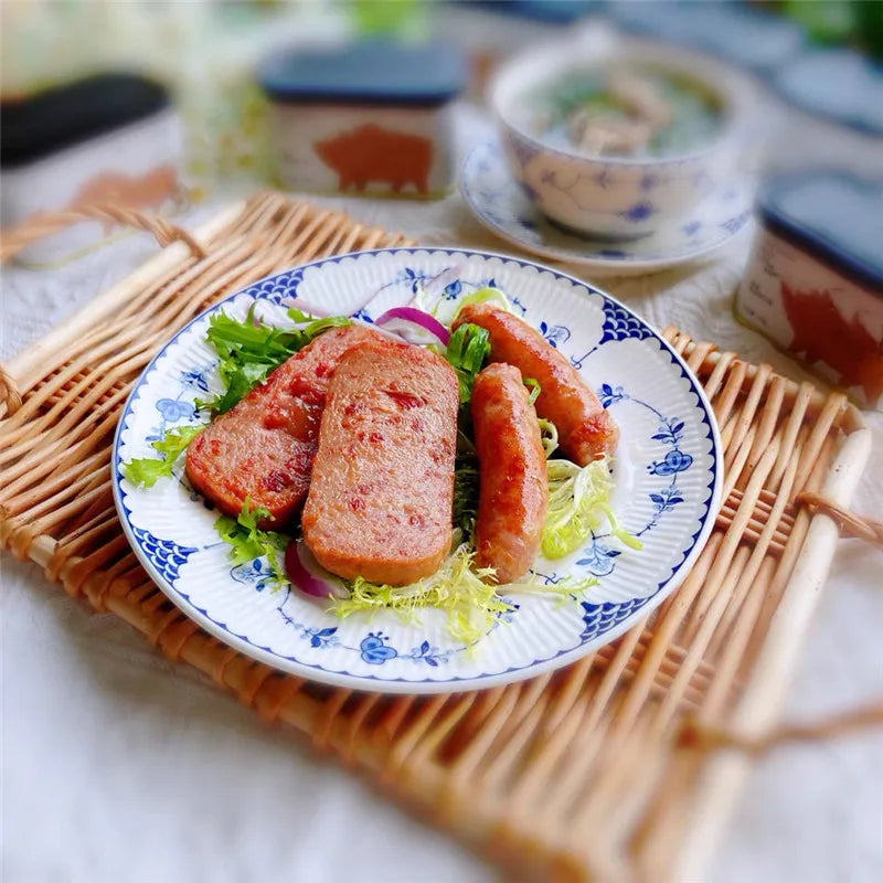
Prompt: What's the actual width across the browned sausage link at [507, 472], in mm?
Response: 23 mm

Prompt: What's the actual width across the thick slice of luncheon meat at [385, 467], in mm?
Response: 50 mm

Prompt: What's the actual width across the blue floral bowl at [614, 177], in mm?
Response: 115 mm

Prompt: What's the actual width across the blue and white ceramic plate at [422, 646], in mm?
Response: 220 mm

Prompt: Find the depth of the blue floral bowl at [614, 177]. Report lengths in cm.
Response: 60.6 cm

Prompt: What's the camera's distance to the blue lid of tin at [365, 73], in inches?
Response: 25.4 in

